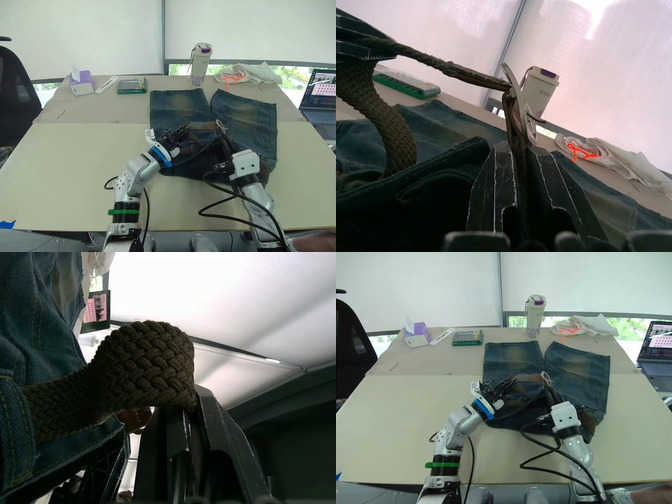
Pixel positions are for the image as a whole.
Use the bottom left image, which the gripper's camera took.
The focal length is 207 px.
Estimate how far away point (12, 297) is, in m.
0.174
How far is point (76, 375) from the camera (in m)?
0.086
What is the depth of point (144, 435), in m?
0.066
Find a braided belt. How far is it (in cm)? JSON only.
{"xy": [126, 378], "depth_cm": 7.0}
